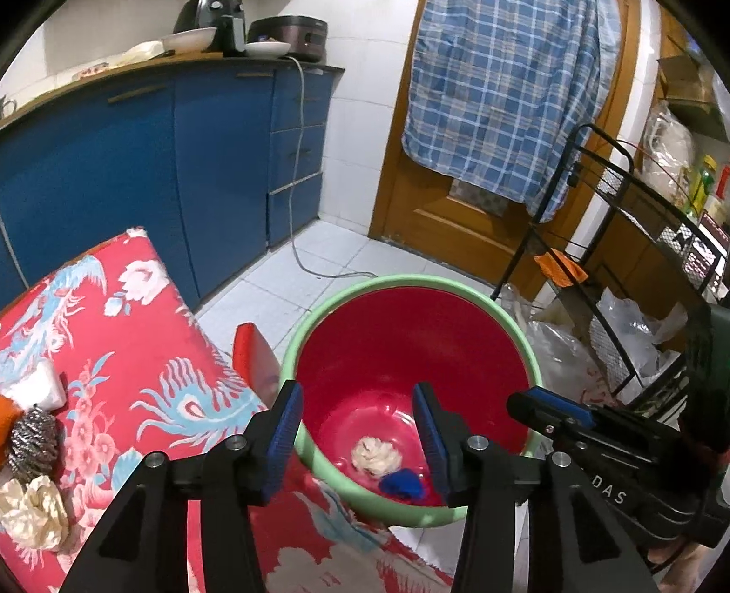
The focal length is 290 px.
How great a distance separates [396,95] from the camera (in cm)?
94.6

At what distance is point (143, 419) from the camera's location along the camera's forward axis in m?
0.130

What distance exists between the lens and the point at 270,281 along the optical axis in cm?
106.1

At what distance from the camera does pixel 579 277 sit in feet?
1.386

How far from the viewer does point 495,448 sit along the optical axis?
0.070 metres

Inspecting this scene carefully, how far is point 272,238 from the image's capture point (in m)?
1.138

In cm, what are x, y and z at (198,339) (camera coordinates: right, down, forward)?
(-12.5, 3.1, 18.8)

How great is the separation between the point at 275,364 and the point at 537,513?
0.347m

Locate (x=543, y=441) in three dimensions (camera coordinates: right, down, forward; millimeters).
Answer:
(281, 222, 344)

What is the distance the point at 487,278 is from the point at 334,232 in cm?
76.9

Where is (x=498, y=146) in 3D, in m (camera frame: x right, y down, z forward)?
(0.511, -0.582, 0.913)

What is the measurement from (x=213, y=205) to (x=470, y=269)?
43.50 inches

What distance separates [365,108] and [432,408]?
1.260m

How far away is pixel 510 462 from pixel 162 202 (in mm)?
809

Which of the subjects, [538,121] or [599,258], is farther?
[538,121]

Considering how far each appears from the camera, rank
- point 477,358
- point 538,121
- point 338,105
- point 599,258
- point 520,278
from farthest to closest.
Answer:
point 520,278 → point 338,105 → point 538,121 → point 599,258 → point 477,358

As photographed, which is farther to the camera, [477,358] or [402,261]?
[402,261]

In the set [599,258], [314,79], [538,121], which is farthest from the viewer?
[314,79]

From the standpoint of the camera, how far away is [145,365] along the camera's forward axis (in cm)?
15.8

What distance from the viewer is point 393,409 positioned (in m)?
0.446

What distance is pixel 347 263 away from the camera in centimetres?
122.9

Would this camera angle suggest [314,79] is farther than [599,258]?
Yes

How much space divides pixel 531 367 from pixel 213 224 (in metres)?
0.895
